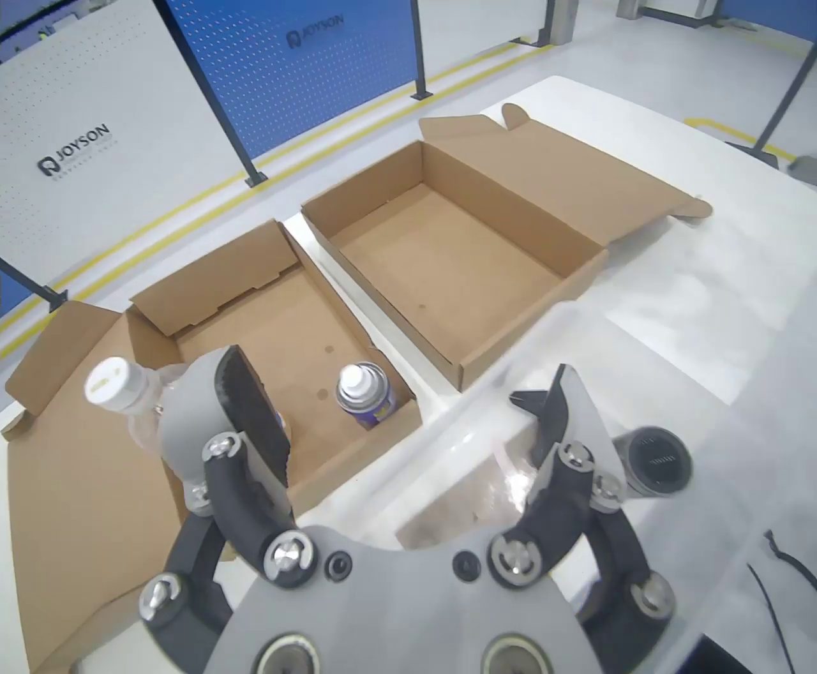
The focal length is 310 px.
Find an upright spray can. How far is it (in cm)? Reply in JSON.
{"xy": [364, 391], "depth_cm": 22.9}
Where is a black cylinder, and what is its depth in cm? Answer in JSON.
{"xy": [653, 457], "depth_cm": 21.5}
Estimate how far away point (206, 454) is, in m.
0.08
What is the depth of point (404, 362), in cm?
35.4
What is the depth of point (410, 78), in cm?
223.0
